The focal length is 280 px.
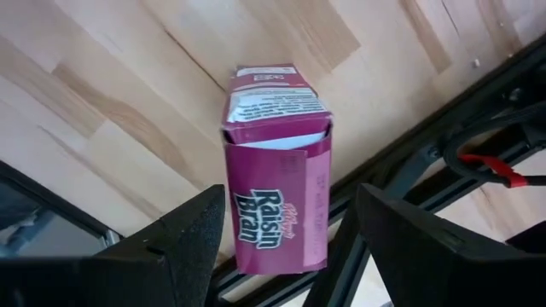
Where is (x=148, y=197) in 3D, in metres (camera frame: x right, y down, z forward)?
(-0.114, 0.043, 0.255)

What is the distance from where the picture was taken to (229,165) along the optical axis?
0.100m

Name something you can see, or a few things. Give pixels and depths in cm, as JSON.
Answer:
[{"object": "pink Raisin Bran box", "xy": [275, 170], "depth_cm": 9.6}]

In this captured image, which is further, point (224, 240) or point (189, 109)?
point (224, 240)

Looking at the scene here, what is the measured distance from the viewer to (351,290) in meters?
0.186

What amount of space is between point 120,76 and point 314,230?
180 mm

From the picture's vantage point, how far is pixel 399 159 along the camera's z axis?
21.2 cm

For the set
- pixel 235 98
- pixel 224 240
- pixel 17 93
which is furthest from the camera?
pixel 224 240

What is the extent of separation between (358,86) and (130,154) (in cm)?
19.3

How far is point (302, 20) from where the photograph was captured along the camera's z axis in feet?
0.614

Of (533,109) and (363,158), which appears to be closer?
(533,109)

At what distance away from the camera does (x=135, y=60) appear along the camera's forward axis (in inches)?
7.78

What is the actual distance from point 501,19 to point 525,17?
0.052 feet

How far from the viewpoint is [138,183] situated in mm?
248

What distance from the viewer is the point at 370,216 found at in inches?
3.68

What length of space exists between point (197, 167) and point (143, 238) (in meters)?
0.179

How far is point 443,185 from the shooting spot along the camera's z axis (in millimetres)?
228

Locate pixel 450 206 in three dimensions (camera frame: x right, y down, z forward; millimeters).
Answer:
(170, 53, 261)
